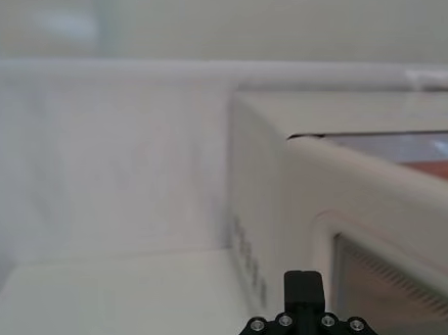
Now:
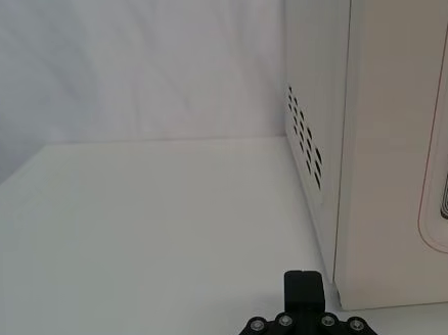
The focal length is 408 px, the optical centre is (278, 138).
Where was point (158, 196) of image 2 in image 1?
[131, 311]
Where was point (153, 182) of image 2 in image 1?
[125, 298]
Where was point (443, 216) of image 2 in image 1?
hidden
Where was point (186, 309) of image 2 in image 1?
out of view
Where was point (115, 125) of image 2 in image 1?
[84, 244]
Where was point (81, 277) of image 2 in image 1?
out of view
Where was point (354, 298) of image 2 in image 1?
out of view
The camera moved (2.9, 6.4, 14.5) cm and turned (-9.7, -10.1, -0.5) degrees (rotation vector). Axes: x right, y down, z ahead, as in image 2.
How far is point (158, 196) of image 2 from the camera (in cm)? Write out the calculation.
Same point in image 1: (131, 311)
Lens distortion: small
Corrected for the turn = (131, 311) rotated by (9.7, 10.1, 0.5) degrees = (213, 228)
Parallax in x = 213 − 158 = 55 px
Pixels from centre = 213 − 278 = -65 px
Depth = (focal length × move right − pixels from centre × move ahead) / parallax = (408 × 2.9 − (-65) × 14.5) / 55 = (1183.2 − (-942.5)) / 55 = 2125.7 / 55 = 38.6 cm
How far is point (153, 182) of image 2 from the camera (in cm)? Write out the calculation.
Same point in image 1: (125, 298)
Lens distortion: small
Corrected for the turn = (125, 298) rotated by (9.7, 10.1, 0.5) degrees = (207, 216)
Parallax in x = 207 − 153 = 54 px
Pixels from centre = 207 − 278 = -71 px
Depth = (focal length × move right − pixels from centre × move ahead) / parallax = (408 × 2.9 − (-71) × 14.5) / 54 = (1183.2 − (-1029.5)) / 54 = 2212.7 / 54 = 41.0 cm
